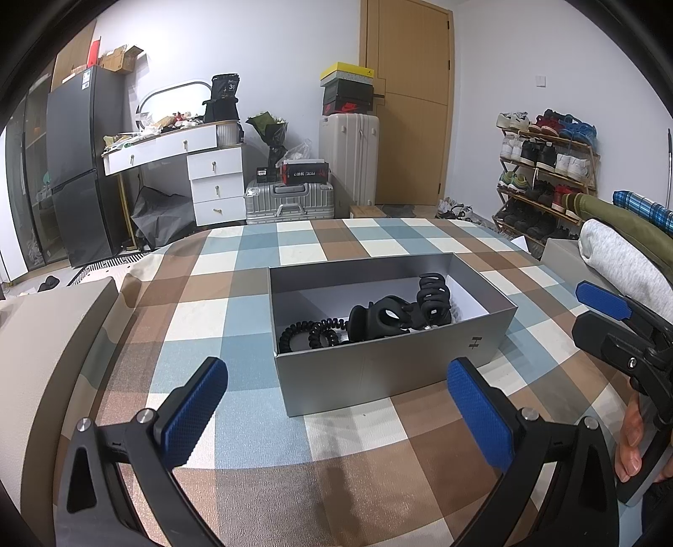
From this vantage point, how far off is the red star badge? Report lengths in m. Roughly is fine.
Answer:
No red star badge in view
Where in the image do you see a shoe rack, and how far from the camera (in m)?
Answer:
<547, 177>, 1.05 metres
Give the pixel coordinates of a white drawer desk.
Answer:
<210, 168>
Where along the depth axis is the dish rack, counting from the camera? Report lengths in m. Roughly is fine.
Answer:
Dish rack not visible
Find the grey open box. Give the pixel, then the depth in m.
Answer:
<378, 370>, 0.15 metres
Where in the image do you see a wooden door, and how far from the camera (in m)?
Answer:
<412, 100>, 1.67 metres
